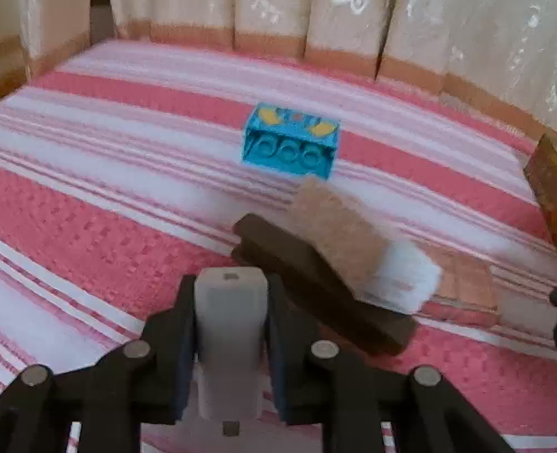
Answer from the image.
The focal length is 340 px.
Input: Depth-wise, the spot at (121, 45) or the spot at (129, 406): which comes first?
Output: spot at (129, 406)
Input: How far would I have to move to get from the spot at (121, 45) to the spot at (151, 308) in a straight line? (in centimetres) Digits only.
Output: 41
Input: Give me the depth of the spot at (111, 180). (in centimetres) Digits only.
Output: 20
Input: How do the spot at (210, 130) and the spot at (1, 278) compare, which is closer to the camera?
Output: spot at (1, 278)
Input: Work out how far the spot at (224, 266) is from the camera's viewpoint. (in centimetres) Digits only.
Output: 17
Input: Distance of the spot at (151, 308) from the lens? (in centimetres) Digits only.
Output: 15
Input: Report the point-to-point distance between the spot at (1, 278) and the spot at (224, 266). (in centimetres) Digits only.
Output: 12
